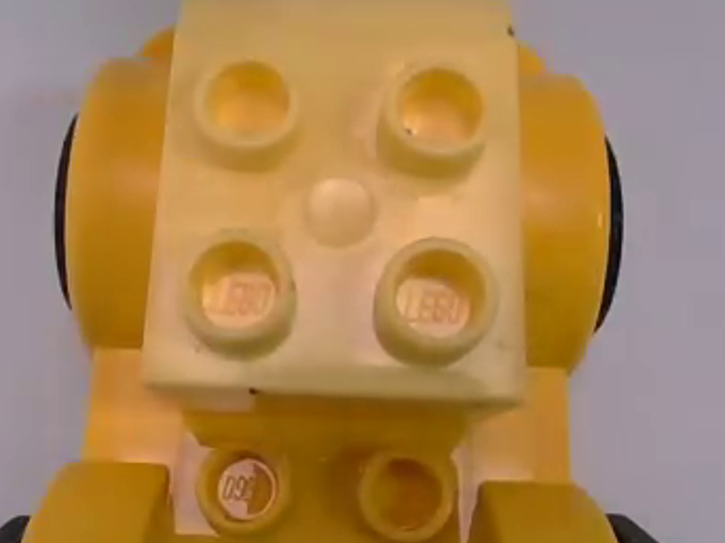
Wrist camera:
### How far is the surface at (400, 282) from where the picture was taken?
71 millimeters.

### What's the depth of the surface at (502, 129) in this frame?
77 millimeters.

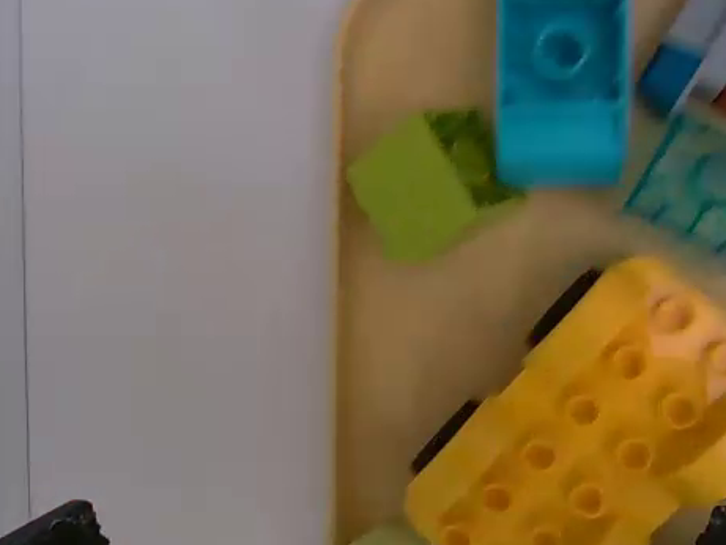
### How far is the teal block at (714, 183) from where the picture was taken?
150 millimeters.

### What's the depth of the surface at (422, 506) in this frame?
165 millimeters.

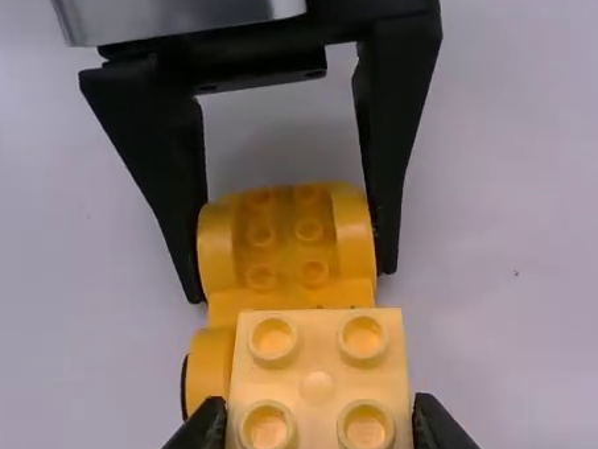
### How far is the block at (317, 408) from where the picture was taken?
88 millimeters.

### What's the depth of the surface at (453, 347) in this frame?
172 millimeters.

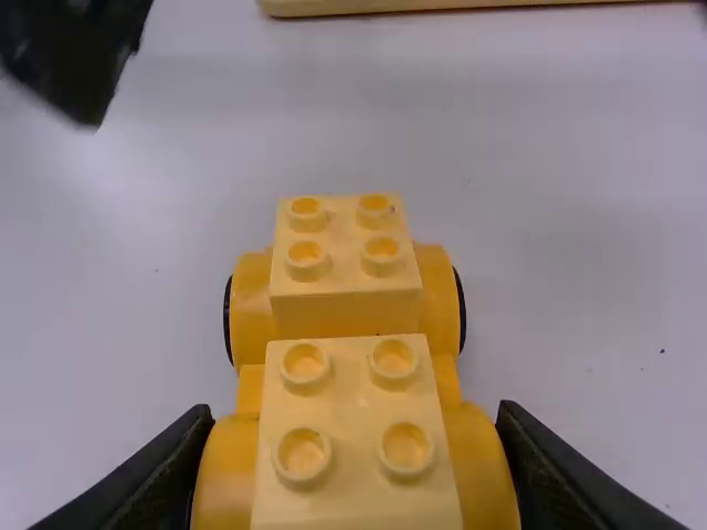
### How far is the yellow car at (344, 316) from where the picture was taken?
97 millimeters.

### What's the depth of the surface at (127, 445) in this frame?
116 millimeters.

